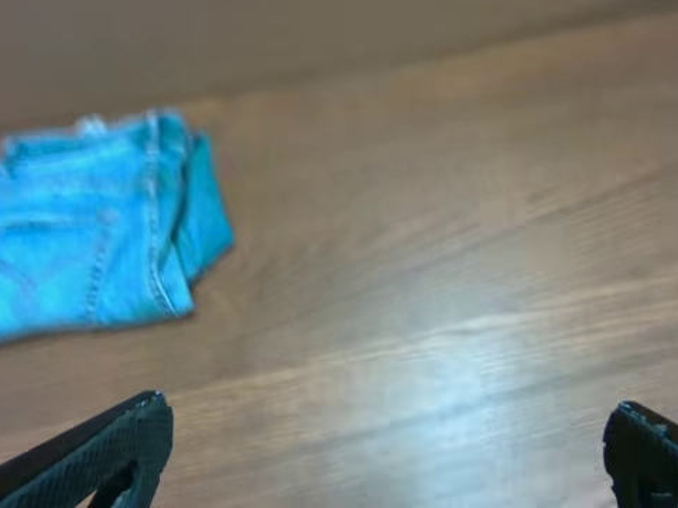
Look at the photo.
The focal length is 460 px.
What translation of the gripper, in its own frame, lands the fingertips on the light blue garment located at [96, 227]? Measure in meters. Left by 0.284 meters, down by 0.097 meters, forward by 0.334 meters.
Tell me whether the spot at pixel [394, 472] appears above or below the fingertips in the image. Below.
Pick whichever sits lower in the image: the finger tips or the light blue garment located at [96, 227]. The finger tips.
